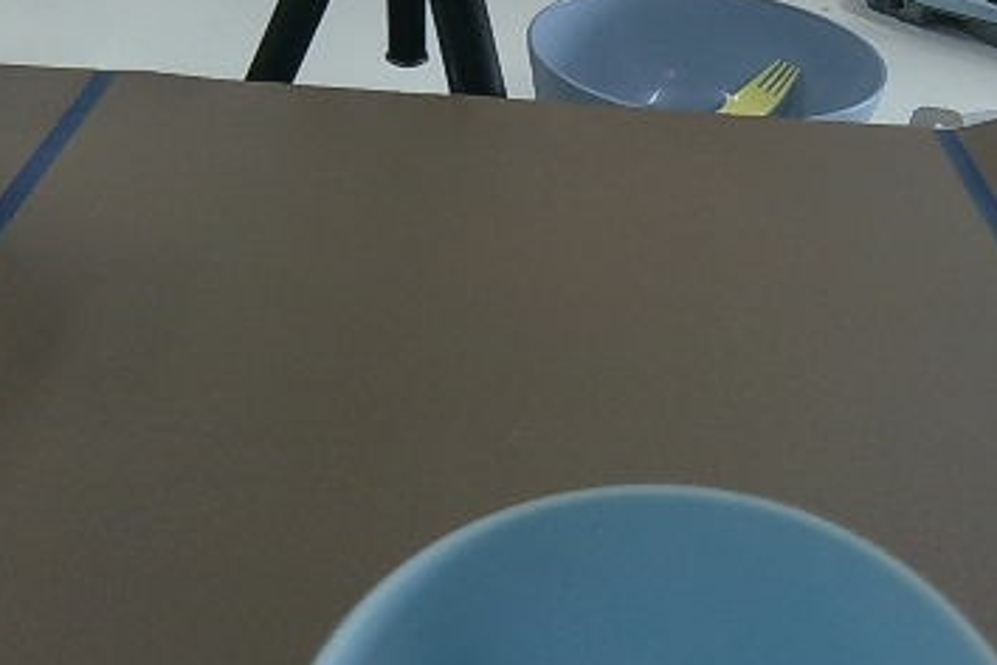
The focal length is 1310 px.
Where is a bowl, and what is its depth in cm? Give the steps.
Position in the image: (674, 49)
Edge pixels: (528, 37), (882, 62)
Size in the image = √((882 − 528)² + (62 − 37)²) = 355 px
Real size ≈ 19.5 cm
Depth = focal length × real size ÷ size in the image = 1310 × 19.5 ÷ 355 = 72.0 cm
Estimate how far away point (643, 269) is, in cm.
50.2
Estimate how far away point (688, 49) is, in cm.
79.1
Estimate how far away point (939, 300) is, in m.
0.50
